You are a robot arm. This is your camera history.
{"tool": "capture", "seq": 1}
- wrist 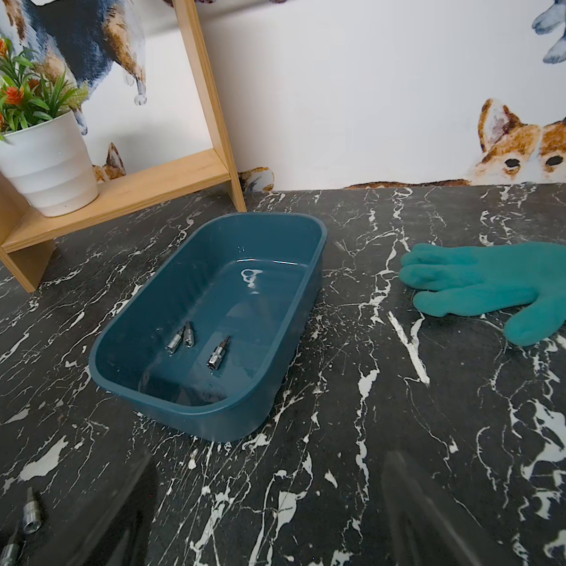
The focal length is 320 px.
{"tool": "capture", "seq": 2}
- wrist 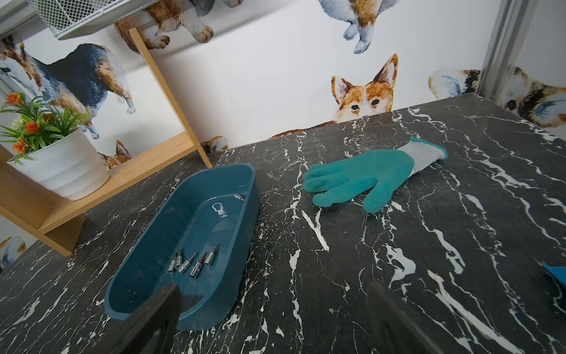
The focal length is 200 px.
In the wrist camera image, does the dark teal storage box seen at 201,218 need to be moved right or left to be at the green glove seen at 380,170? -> Right
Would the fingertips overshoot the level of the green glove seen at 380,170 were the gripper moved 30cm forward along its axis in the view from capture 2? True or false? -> True
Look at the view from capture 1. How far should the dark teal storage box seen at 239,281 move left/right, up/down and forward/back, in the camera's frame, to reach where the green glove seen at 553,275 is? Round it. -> 30cm right, 0cm up, 12cm back
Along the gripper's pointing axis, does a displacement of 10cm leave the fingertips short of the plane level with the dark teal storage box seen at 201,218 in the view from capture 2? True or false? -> True
